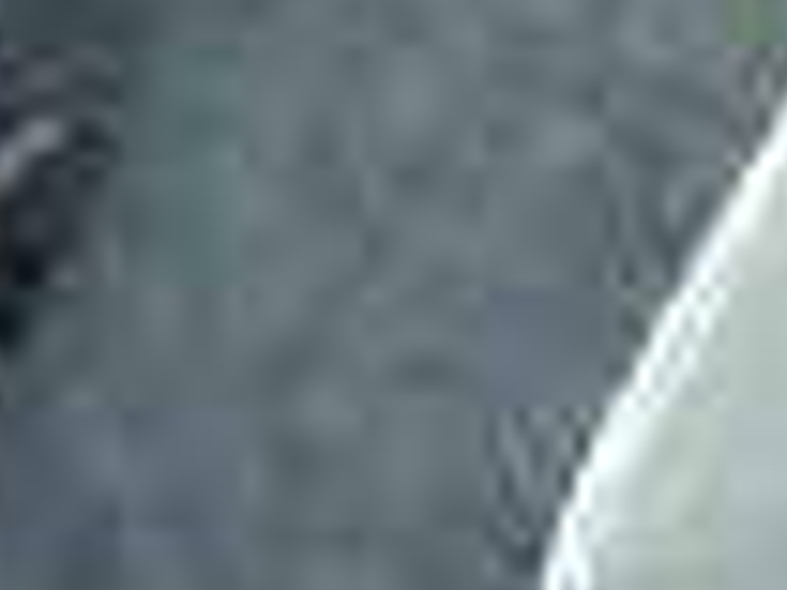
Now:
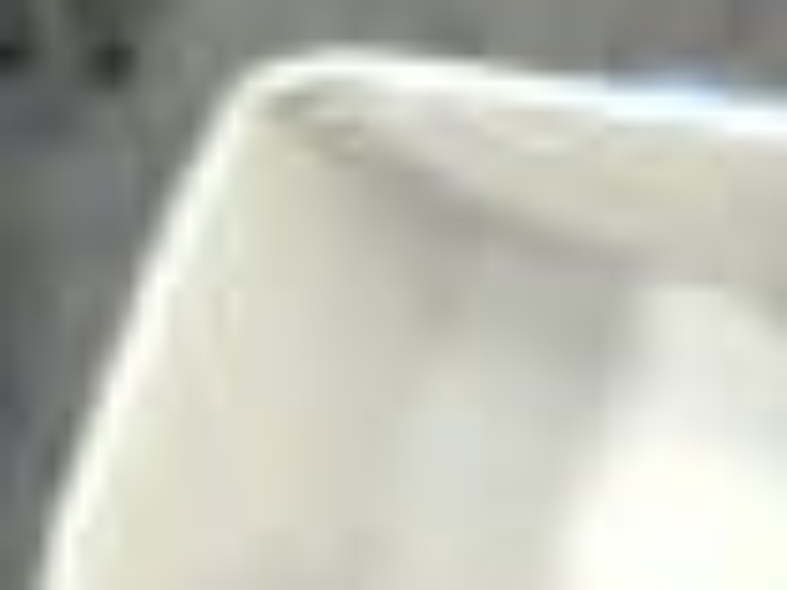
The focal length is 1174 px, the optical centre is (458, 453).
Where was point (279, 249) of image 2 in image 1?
out of view
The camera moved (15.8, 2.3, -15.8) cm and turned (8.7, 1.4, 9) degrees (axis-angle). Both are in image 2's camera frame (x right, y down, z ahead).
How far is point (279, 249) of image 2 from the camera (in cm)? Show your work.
In image 1: out of view, so can't triangulate
Depth by eye ≈ 43.2 cm
